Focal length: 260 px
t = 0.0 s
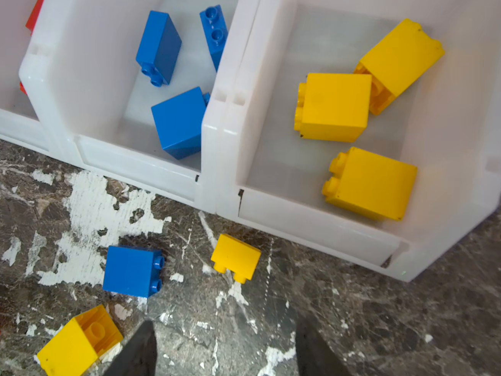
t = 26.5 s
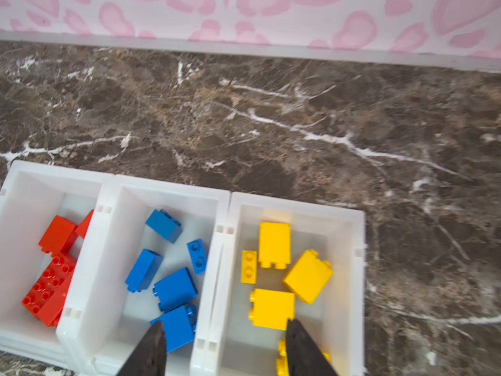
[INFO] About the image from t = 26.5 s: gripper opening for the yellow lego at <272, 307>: 4.1 cm
